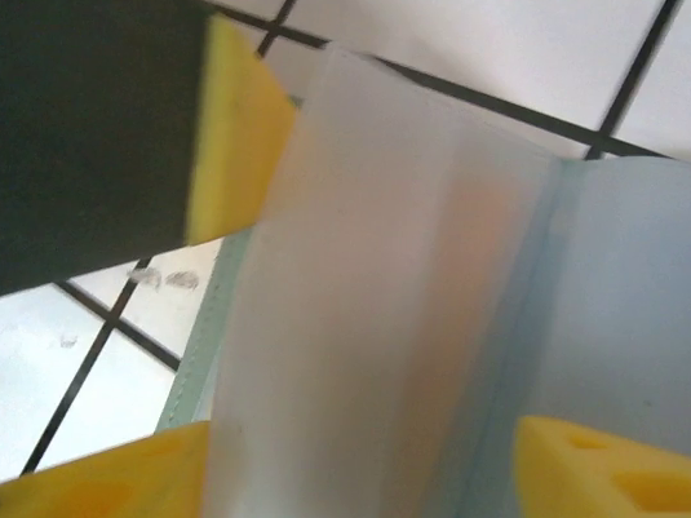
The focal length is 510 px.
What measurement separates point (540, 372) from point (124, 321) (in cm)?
11.5

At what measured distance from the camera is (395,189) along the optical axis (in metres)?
0.12

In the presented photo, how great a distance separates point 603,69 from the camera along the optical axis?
4.80 inches

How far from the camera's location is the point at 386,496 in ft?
0.35

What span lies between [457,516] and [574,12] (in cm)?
12.3

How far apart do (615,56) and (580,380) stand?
79 mm

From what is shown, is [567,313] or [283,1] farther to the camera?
[283,1]

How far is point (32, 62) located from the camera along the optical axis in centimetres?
6.5

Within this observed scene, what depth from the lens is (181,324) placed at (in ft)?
0.47

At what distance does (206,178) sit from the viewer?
0.256 ft

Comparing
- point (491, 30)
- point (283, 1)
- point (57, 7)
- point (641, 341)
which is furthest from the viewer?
point (283, 1)

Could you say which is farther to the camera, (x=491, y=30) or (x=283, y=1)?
(x=283, y=1)

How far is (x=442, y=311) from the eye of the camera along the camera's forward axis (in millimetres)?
111

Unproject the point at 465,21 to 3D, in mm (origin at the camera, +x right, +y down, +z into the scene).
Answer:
(32, -64, 136)

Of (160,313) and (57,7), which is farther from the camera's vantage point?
(160,313)

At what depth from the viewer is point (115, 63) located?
2.74 inches

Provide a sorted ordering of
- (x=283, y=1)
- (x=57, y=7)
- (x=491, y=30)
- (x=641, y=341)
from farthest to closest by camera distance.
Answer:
(x=283, y=1) > (x=491, y=30) > (x=641, y=341) > (x=57, y=7)

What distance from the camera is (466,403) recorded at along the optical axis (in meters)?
0.11

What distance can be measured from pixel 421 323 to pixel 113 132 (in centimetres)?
7.1

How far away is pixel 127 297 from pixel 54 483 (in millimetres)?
88

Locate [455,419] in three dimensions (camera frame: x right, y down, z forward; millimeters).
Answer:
(23, 34, 107)

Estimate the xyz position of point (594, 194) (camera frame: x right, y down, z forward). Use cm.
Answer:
(5.6, -1.5, 11.3)

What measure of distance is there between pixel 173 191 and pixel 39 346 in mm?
114
